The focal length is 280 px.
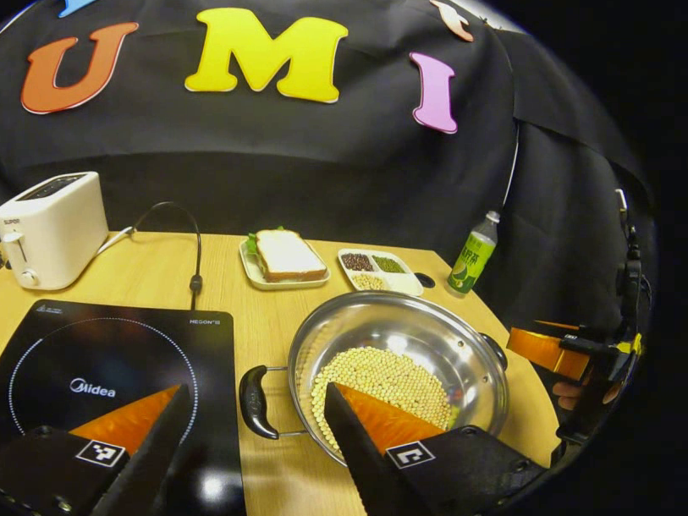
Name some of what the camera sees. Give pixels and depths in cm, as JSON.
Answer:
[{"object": "steel pot", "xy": [399, 368], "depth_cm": 29.4}, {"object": "black induction cooktop", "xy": [107, 374], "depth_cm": 14.6}, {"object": "white toaster", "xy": [52, 229], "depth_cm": 19.6}, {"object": "light wooden worktop", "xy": [150, 272], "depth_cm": 34.8}, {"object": "near-cooktop handle", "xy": [253, 401], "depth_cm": 16.4}, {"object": "plate", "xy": [278, 284], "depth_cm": 39.9}]

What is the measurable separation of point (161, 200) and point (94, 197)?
0.170 metres

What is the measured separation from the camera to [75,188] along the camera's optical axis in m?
0.246

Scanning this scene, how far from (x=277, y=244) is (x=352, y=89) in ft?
1.502

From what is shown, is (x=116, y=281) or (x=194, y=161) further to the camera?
(x=194, y=161)

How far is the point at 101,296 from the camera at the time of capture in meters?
0.264

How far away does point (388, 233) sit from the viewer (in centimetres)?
75.7

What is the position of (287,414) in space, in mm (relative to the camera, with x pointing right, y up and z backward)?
(-43, -168, -213)

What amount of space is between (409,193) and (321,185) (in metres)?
0.246

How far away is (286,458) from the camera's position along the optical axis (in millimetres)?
168

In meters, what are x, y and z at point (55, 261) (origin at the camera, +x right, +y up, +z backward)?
(-0.387, 0.004, -0.212)

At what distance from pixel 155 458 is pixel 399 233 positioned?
0.769m

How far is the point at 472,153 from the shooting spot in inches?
27.40

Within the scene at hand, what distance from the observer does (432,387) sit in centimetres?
27.9

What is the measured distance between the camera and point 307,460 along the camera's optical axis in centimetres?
17.3

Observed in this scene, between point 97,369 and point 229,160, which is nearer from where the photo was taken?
point 97,369

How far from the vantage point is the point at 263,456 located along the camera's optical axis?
0.163 m
